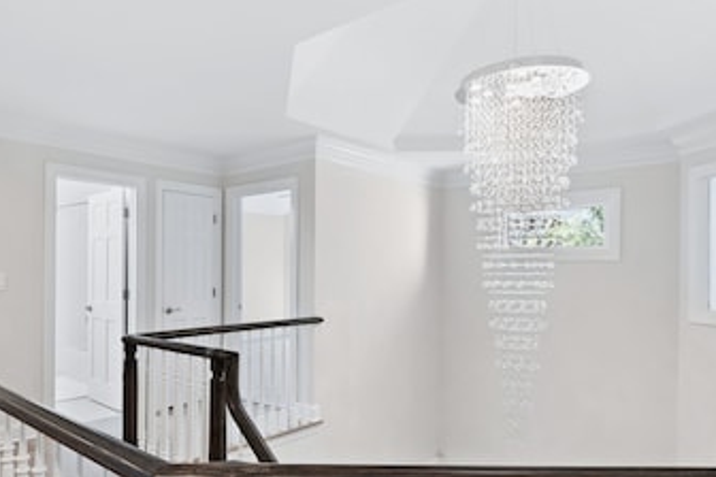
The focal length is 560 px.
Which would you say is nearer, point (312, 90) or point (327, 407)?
point (312, 90)

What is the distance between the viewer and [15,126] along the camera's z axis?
3850 mm

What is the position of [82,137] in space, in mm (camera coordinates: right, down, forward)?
(-2229, -811, 4275)

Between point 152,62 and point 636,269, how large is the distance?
13.7 ft

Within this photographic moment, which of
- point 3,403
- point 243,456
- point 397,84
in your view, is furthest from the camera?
point 397,84

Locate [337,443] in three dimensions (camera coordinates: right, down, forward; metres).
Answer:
(-0.21, 1.83, 4.92)

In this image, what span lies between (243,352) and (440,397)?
274cm

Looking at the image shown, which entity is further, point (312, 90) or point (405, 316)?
point (405, 316)

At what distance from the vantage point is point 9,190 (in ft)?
12.5

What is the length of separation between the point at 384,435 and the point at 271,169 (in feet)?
9.08

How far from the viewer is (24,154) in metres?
3.92

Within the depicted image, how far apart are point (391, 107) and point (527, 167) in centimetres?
158

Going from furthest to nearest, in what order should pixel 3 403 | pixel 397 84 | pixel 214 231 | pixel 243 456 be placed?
pixel 214 231, pixel 397 84, pixel 243 456, pixel 3 403

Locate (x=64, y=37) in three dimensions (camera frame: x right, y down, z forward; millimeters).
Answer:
(-1478, -1006, 2688)

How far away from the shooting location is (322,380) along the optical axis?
15.7 ft

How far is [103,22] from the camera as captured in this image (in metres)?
2.57

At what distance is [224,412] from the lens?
109 inches

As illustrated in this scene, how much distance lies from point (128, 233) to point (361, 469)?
4134 millimetres

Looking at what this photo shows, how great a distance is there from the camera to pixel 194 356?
2904 mm

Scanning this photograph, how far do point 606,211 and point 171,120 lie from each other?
378 centimetres

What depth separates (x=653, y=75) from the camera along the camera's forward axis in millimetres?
4295

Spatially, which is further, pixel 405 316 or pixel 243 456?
pixel 405 316

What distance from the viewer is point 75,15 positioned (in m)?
2.49
